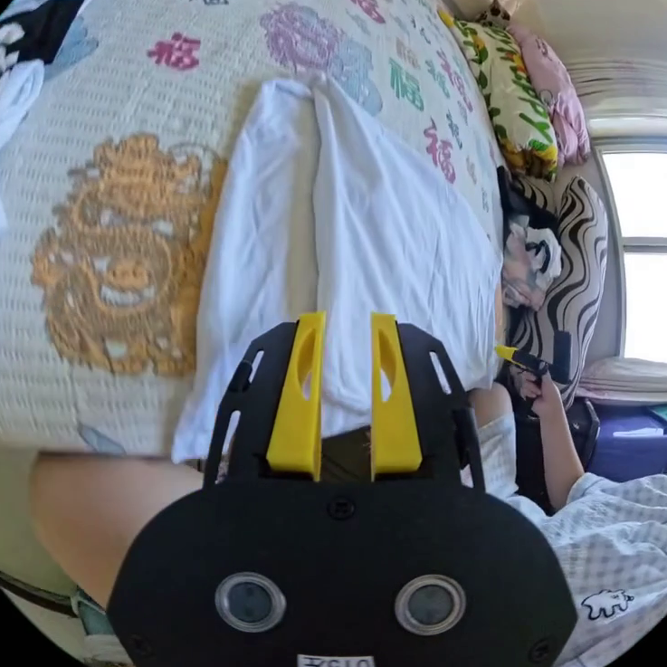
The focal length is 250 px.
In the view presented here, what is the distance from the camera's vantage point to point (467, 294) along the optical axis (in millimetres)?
541

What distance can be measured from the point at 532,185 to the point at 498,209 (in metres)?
0.726

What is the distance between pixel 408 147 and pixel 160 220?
418 millimetres

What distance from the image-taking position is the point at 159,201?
0.555 feet

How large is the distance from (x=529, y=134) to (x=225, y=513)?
1670mm

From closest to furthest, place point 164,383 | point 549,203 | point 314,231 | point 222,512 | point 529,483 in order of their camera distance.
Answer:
point 222,512
point 164,383
point 314,231
point 529,483
point 549,203

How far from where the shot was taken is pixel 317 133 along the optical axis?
0.250 metres

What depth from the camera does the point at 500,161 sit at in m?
0.934

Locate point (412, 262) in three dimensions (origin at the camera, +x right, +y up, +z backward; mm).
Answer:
(121, 109, -369)

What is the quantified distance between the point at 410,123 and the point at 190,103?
1.332 ft

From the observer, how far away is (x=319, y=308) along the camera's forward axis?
26.8 cm

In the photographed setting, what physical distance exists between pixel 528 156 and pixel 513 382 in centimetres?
135.3

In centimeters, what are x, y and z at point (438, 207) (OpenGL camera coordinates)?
(20.5, 24.4, -43.3)

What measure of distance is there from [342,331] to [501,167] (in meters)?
1.222

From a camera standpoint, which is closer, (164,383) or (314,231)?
(164,383)

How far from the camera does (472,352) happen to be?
1.956 ft

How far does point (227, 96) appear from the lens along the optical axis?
0.594ft

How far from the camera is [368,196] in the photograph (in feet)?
0.924

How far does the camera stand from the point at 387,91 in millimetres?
329

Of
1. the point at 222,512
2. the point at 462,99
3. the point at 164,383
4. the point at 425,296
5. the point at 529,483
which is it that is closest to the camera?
the point at 222,512

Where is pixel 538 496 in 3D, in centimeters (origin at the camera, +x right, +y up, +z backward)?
(84.3, -72.1, -73.4)

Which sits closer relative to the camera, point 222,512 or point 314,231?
point 222,512

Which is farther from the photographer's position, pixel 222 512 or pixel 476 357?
pixel 476 357
